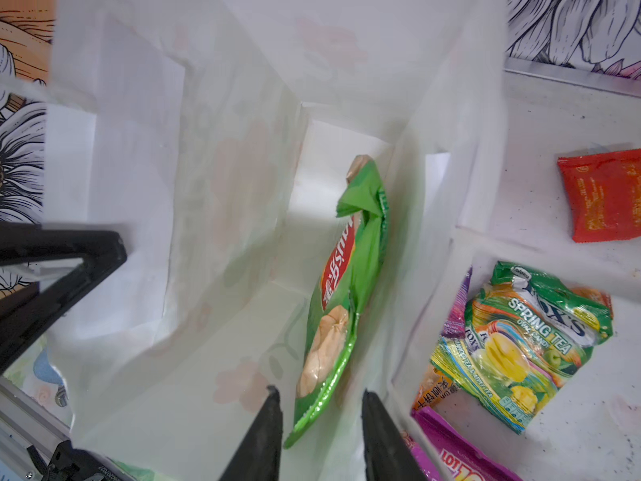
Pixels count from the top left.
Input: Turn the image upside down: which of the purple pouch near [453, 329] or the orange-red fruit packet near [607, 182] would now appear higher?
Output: the purple pouch
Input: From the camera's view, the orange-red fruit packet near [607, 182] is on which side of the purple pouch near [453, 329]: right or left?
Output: right
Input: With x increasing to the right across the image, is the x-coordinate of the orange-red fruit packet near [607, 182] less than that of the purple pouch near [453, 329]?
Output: no
